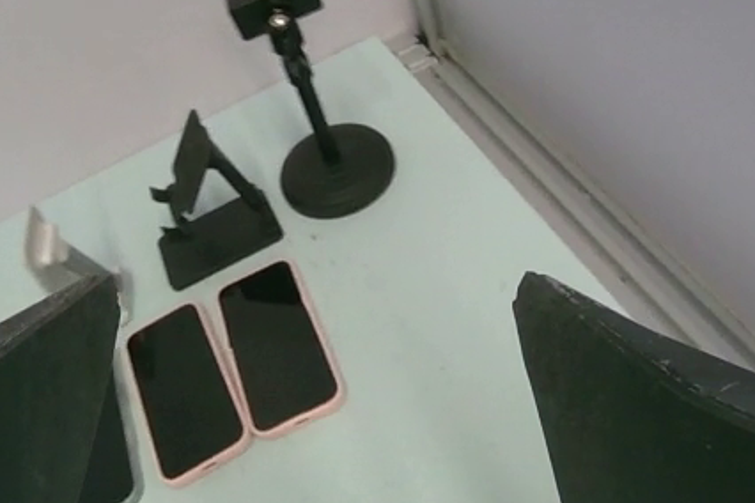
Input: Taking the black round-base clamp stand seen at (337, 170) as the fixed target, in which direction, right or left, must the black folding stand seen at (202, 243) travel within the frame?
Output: Right
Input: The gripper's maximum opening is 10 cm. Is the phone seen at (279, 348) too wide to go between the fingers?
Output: No
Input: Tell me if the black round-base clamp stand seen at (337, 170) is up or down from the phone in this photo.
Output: Up
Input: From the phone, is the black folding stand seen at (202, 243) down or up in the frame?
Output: Up
